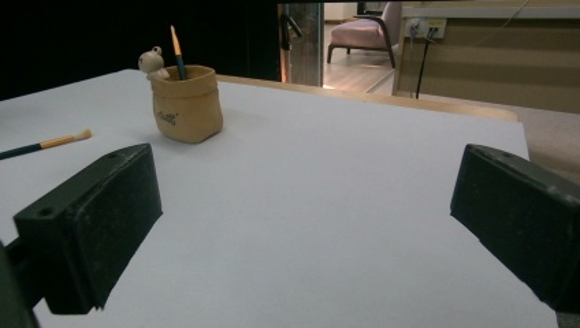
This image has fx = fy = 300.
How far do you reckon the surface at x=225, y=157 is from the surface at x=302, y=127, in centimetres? 11.3cm
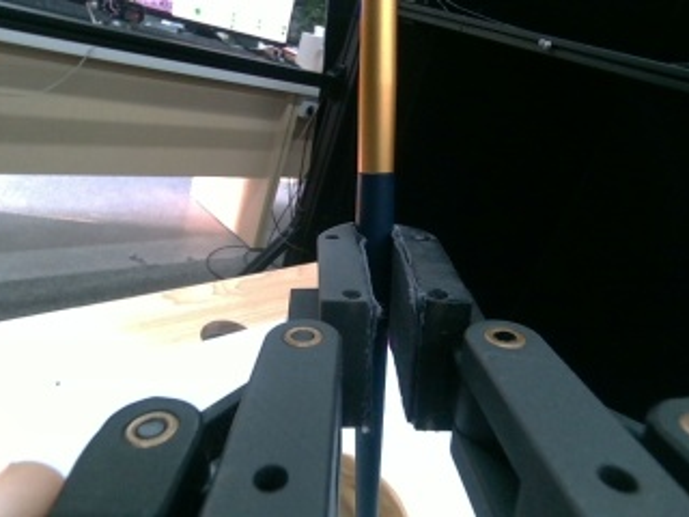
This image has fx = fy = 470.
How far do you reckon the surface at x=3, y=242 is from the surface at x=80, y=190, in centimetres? 54.9cm
